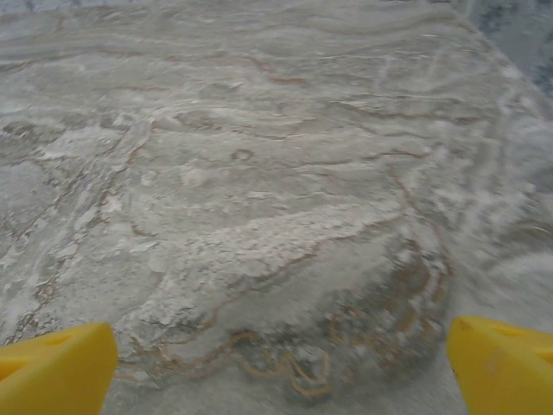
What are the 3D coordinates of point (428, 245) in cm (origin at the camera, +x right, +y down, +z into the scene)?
(8.1, 2.1, 18.2)

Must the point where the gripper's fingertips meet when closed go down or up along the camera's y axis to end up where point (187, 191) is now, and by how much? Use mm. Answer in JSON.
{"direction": "up", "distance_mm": 45}

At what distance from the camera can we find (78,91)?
27.7 cm

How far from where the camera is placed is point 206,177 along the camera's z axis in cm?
21.6

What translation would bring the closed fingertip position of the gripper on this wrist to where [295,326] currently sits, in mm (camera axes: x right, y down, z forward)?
(7, 20, 65)

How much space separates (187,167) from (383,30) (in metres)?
0.240

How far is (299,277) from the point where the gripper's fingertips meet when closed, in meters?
0.080

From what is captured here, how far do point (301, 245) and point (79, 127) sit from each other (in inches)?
7.51

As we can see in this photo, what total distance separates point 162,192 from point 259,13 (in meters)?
0.248

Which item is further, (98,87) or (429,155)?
(98,87)

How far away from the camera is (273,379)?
145mm

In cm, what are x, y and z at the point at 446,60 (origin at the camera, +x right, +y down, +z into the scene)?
(14.6, -12.7, 29.0)

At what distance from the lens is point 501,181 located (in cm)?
20.8

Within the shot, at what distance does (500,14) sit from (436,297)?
0.335 metres

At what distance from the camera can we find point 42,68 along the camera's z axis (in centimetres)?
30.0

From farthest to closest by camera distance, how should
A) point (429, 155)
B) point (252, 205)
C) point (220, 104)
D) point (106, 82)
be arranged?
point (106, 82), point (220, 104), point (429, 155), point (252, 205)

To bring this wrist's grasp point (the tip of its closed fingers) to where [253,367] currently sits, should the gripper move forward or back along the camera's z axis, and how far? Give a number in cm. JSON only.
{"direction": "forward", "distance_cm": 5.5}

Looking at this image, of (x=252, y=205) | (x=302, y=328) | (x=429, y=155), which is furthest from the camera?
(x=429, y=155)

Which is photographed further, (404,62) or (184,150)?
(404,62)

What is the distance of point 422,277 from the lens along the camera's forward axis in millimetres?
172

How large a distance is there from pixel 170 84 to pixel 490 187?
0.814 ft

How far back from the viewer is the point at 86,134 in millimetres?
244

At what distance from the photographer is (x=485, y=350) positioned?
0.257 feet

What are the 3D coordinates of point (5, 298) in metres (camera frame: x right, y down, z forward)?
(-0.139, 0.047, 0.171)

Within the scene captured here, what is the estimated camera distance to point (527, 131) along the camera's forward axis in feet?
0.768

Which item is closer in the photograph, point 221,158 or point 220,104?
point 221,158

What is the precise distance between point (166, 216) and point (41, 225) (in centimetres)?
7.4
